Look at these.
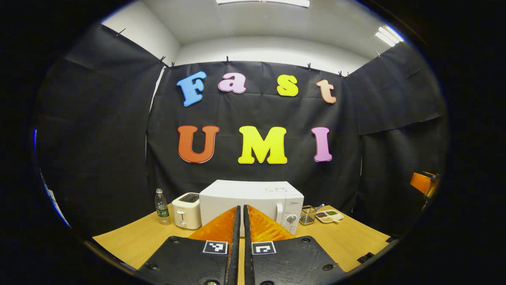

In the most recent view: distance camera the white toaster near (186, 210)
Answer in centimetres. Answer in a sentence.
I'd say 46.2 cm.
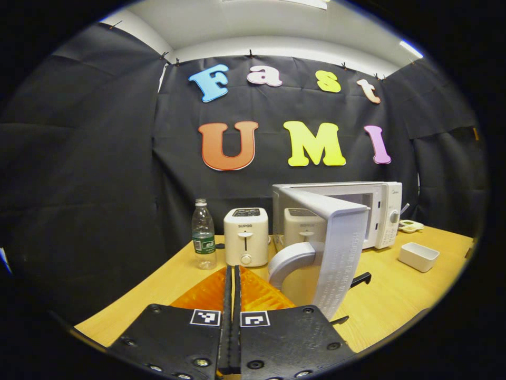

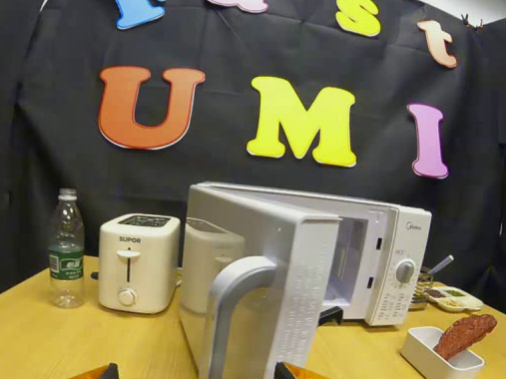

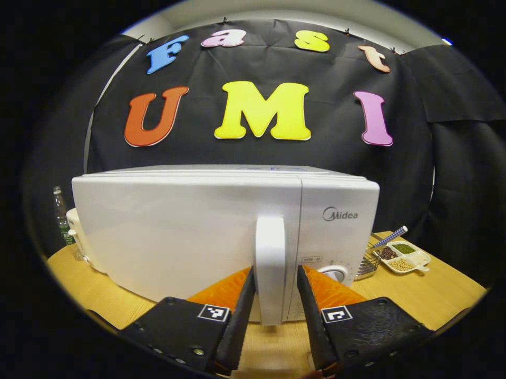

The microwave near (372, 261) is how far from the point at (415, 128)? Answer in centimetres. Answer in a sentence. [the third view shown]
I'd say 68.4 cm.
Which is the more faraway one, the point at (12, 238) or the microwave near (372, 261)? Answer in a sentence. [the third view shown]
The farther one is the point at (12, 238).
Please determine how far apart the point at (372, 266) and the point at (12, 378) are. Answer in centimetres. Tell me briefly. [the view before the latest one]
About 55.4 cm apart.
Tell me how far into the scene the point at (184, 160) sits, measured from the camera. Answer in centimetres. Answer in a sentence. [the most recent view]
It's 56.0 cm away.
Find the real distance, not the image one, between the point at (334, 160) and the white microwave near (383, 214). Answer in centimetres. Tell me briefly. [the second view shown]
~49.6 cm
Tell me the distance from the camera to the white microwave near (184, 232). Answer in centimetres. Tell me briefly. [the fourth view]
Roughly 13.1 cm.
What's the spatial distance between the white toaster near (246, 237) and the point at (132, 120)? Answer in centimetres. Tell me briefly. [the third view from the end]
About 80.1 cm apart.
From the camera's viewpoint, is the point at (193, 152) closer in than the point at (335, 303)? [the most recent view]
no
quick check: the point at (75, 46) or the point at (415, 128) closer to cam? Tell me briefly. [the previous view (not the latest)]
Looks like the point at (75, 46).
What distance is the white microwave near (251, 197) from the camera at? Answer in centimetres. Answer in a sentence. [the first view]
It's 45.8 cm away.
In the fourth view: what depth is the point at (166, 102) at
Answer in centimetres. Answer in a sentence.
The depth is 53.8 cm.
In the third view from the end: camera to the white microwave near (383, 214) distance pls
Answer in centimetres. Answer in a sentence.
I'd say 39.3 cm.
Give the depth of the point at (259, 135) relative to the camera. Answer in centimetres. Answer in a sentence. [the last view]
It's 53.8 cm away.
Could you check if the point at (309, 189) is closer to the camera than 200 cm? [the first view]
yes
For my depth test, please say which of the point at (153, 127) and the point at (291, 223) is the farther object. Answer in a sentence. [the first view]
The farther one is the point at (153, 127).
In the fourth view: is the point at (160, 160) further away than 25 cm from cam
yes
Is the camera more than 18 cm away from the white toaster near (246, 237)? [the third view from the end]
yes
